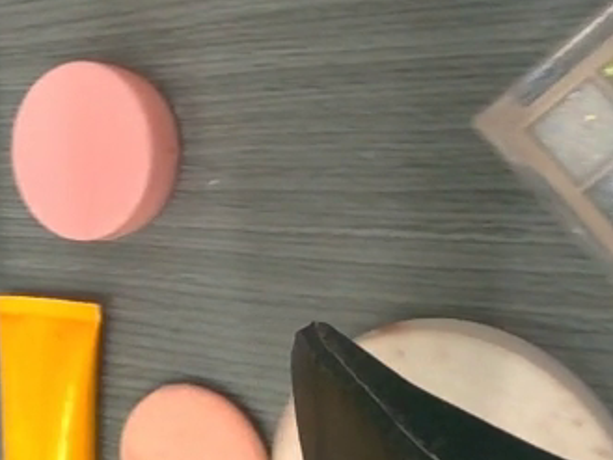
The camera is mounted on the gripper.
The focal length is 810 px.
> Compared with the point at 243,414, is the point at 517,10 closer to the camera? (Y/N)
Y
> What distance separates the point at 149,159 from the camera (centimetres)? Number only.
22.9
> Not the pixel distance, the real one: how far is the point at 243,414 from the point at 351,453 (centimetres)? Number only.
13.4
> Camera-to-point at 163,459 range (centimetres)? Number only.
24.9
